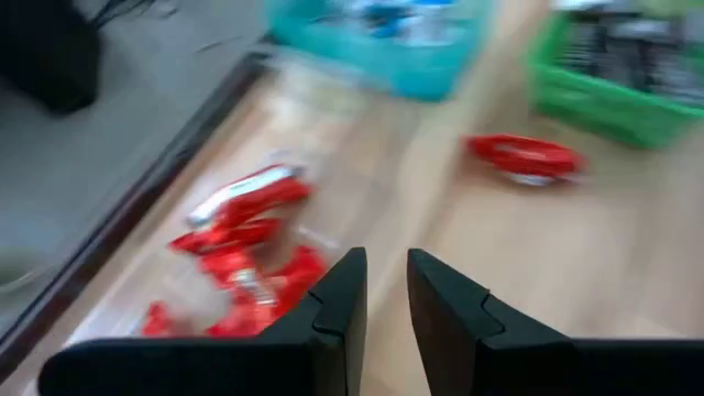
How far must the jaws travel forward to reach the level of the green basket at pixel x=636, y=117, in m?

0.133 meters

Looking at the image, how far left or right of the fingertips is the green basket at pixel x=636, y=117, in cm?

right by 16.8 centimeters

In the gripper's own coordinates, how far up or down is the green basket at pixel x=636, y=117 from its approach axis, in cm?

up by 2.9 centimeters

